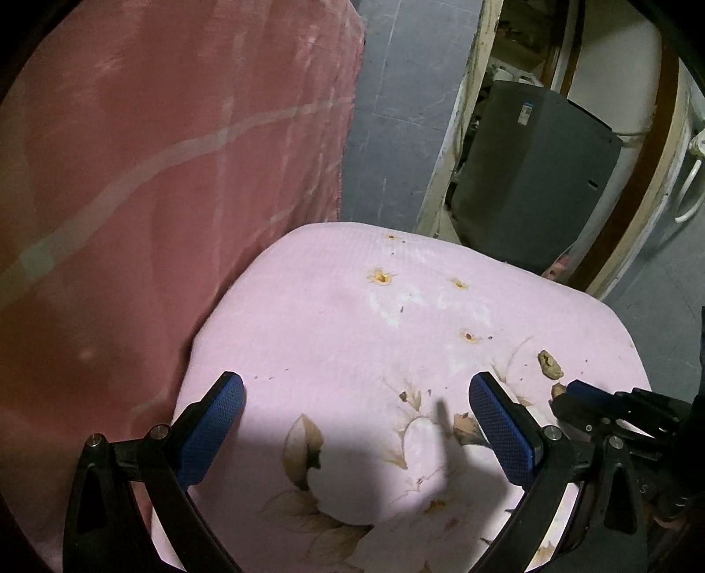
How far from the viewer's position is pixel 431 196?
0.587 metres

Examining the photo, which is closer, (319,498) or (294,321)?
(319,498)

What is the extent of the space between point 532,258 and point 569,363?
1110 millimetres

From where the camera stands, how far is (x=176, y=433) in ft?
0.209

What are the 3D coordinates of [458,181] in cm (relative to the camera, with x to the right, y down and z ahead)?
(58.3, -64.5, 132.9)

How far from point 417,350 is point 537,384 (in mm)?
103

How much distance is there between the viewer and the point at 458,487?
3.93 inches

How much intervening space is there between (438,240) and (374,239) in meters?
0.074

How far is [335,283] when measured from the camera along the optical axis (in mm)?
180

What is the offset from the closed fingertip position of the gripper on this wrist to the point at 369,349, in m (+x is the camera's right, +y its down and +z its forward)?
(0.009, -0.006, 0.019)

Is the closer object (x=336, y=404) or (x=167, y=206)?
(x=167, y=206)

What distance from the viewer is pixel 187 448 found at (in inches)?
2.43

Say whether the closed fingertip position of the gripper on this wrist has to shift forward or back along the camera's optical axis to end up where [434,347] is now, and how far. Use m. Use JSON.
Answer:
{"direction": "forward", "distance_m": 0.030}

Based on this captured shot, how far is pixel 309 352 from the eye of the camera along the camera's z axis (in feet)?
0.466

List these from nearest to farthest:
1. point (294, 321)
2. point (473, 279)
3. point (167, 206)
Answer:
point (167, 206) < point (294, 321) < point (473, 279)

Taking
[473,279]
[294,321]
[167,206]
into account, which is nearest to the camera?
[167,206]

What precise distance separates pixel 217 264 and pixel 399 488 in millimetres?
160

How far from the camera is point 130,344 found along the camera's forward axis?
82 millimetres

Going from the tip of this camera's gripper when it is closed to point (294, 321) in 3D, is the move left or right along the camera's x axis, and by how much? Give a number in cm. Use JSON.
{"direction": "left", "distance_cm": 3.5}

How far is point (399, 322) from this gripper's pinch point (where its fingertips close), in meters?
0.050

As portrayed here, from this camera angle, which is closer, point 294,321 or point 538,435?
point 538,435

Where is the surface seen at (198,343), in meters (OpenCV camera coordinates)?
(-0.092, 0.027, 0.140)

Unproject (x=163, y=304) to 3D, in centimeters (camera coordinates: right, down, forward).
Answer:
(-8.9, 0.3, 10.4)

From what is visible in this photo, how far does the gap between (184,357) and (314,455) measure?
97mm

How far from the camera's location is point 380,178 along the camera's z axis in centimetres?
56.4

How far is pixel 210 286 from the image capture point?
0.498 feet

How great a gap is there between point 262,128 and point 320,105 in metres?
0.125
